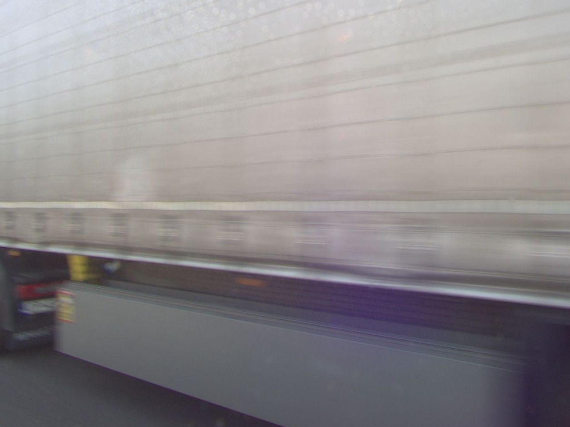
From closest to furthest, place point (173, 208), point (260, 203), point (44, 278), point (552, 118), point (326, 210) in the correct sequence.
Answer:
point (552, 118), point (326, 210), point (260, 203), point (173, 208), point (44, 278)

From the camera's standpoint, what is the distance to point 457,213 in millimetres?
1733

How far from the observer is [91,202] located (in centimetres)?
351

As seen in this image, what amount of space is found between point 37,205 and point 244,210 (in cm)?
244

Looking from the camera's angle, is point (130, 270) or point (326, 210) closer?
point (326, 210)

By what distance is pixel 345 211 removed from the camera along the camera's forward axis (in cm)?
204

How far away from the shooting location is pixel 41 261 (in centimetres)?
478

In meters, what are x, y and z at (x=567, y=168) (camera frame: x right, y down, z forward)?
(1.05, -0.16, 1.54)

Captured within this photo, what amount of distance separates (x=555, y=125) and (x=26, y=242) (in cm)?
420

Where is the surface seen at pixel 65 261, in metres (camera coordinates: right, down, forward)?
(-2.29, 0.47, 4.97)

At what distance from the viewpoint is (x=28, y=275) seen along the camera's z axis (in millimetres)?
4439

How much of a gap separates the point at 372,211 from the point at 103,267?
3.00 meters

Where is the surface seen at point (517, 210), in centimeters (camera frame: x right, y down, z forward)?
(90, -1, 163)

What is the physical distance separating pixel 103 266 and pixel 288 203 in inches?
102

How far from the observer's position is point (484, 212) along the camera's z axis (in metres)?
1.67

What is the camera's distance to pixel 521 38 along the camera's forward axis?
1.61 meters

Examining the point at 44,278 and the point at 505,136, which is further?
the point at 44,278

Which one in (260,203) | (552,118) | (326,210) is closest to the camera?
(552,118)

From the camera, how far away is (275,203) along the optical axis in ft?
7.65

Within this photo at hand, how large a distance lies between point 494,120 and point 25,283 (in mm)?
4367

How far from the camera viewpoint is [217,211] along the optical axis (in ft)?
8.54

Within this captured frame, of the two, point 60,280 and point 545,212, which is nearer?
point 545,212

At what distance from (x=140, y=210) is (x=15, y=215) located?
175 centimetres
